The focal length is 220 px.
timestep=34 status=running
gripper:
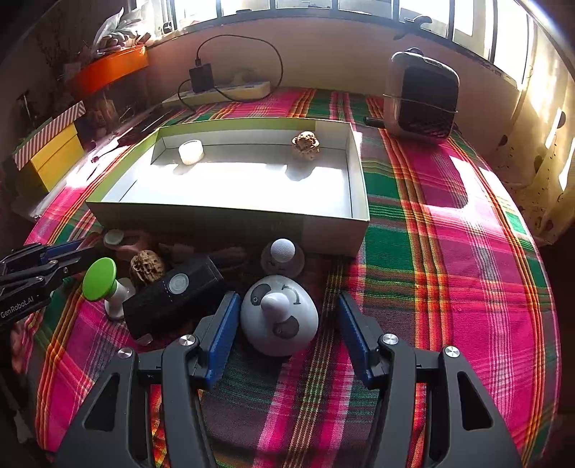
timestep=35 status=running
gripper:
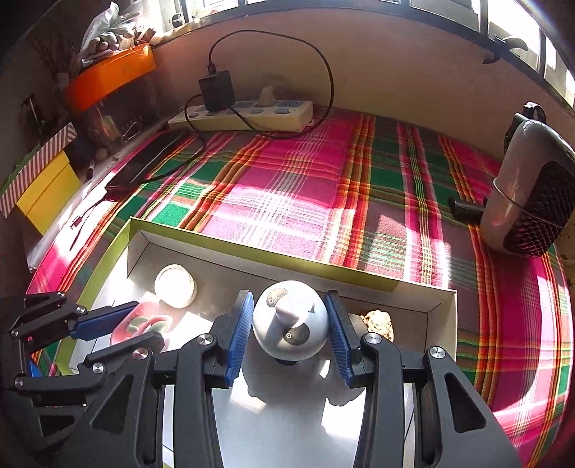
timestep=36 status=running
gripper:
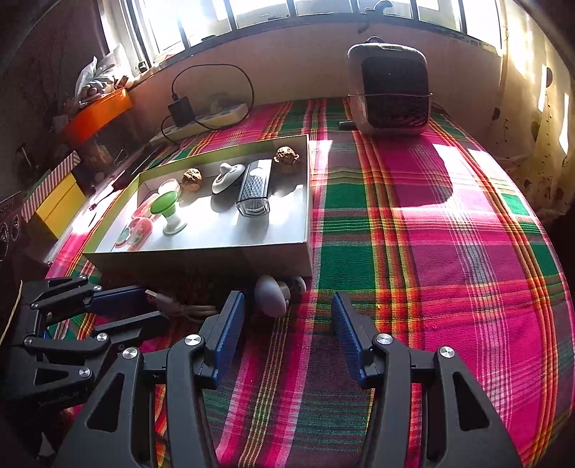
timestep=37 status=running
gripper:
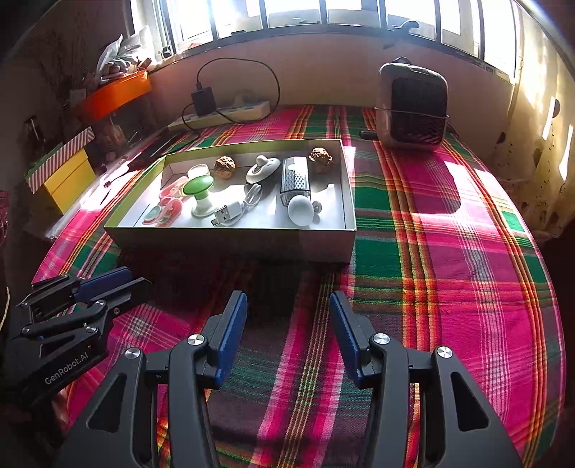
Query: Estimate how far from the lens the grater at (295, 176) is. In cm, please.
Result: 20.4
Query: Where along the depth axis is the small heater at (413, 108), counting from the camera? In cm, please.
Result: 22.5
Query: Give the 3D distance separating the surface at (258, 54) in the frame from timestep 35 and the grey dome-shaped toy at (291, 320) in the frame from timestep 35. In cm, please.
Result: 42.2
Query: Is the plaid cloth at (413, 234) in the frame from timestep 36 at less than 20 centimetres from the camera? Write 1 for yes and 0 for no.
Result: 1
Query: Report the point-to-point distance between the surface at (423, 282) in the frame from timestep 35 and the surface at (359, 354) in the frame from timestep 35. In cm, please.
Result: 10.1
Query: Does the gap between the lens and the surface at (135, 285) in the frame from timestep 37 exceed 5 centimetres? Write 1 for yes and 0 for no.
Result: 1
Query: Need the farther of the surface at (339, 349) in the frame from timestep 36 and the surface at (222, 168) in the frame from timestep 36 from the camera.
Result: surface at (222, 168) in the frame from timestep 36
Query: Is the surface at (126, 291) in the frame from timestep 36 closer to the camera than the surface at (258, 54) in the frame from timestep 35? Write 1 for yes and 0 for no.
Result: 1
